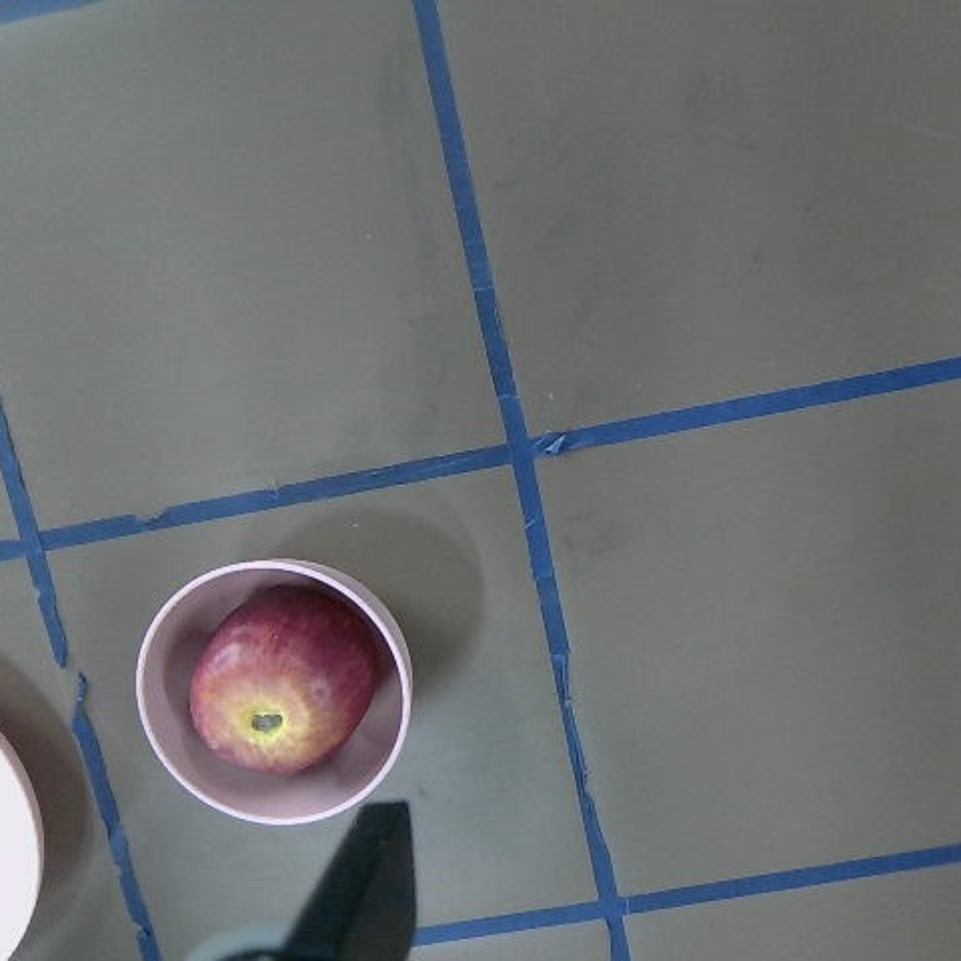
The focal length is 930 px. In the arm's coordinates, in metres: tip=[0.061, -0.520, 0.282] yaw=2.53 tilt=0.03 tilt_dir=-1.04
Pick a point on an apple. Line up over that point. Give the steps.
Apple: pixel (285, 675)
Where the gripper would land: (666, 552)
Offset right in the picture: about -0.158 m
Offset up in the picture: about -0.038 m
Picture right, in the arm's axes = (cos(yaw), sin(yaw)) = (cos(2.53), sin(2.53)) = (-0.819, 0.574)
Picture up, in the arm's axes = (-sin(yaw), cos(yaw)) = (-0.574, -0.819)
Move = offset right * picture right + offset up * picture up = -0.158 * (-0.819, 0.574) + (-0.038) * (-0.574, -0.819) = (0.151, -0.060) m
New position = tip + move = (0.061, -0.520) + (0.151, -0.060) = (0.212, -0.580) m
Distance to move = sqrt(0.151^2 + (-0.060)^2) = 0.162 m
Lined up before the move (within 0.02 m)? 0.162 >= 0.02, so no
